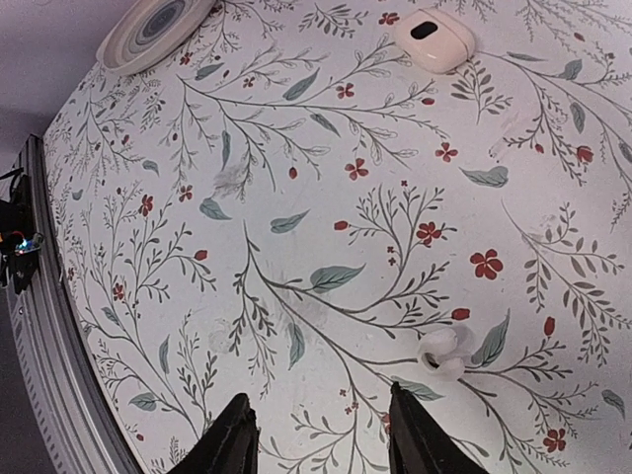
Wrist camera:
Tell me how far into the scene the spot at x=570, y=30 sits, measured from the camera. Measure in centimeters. 16.8
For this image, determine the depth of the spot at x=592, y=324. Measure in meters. 0.130
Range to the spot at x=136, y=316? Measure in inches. 9.1
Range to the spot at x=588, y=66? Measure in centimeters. 15.9
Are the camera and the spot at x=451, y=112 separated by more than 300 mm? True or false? False.
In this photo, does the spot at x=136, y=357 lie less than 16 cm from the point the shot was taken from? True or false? False.
